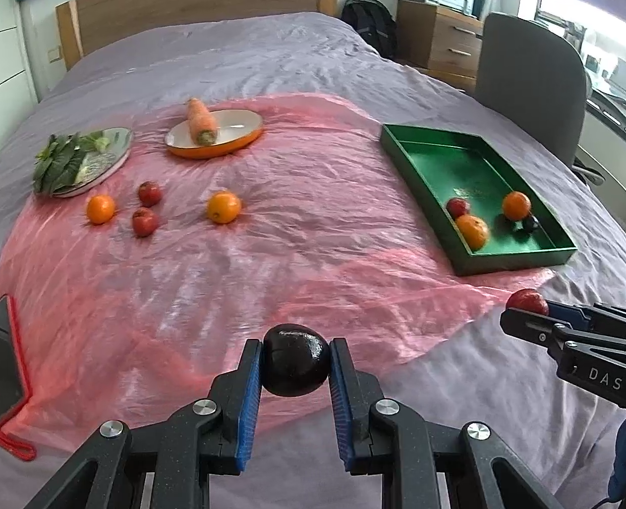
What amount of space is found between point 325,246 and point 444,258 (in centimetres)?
13.4

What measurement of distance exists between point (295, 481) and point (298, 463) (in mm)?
14

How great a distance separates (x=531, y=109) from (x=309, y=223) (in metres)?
0.778

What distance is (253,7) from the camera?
124.1 cm

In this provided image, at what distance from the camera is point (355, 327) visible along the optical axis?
0.248 m

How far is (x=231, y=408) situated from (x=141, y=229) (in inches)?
11.82

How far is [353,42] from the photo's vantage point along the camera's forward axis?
114.3 cm

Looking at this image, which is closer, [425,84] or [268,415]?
[268,415]

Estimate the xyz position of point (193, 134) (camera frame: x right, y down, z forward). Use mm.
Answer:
(-183, -189, 433)

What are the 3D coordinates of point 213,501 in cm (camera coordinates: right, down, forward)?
(-6.5, 16.7, 15.3)

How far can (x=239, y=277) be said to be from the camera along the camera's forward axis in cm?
27.7

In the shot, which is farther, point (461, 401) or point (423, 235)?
point (423, 235)

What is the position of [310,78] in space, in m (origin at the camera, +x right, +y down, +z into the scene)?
(0.001, -0.485, 0.756)

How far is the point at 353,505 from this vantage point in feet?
0.520

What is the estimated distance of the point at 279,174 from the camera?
39.0cm

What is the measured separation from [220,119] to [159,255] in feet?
1.119

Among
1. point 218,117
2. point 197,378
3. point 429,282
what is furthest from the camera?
point 218,117

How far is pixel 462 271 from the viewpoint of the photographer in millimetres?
304

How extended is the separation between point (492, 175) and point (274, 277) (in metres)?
0.432

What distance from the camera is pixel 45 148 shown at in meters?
0.341

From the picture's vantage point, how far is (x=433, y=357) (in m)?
0.241

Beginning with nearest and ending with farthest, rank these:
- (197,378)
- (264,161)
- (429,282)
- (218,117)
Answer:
(197,378)
(429,282)
(264,161)
(218,117)

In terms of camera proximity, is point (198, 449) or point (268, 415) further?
point (268, 415)
